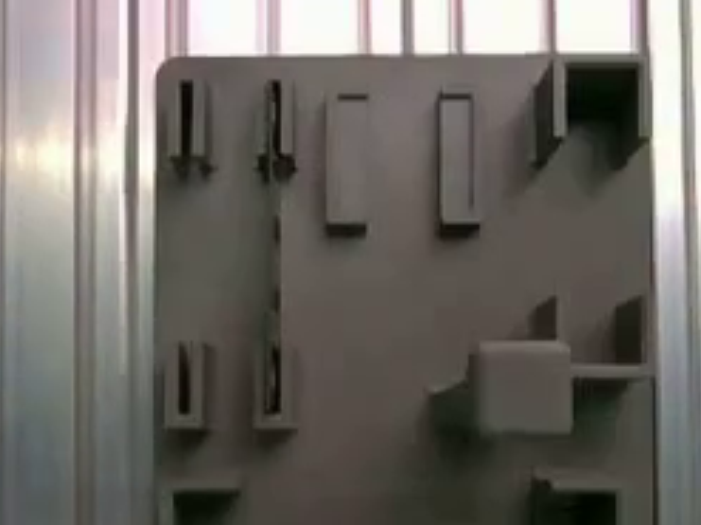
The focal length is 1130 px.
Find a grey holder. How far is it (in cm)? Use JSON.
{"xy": [401, 310], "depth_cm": 46.9}
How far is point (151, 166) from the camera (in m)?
0.483
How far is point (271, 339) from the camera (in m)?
0.460
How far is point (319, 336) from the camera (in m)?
0.470
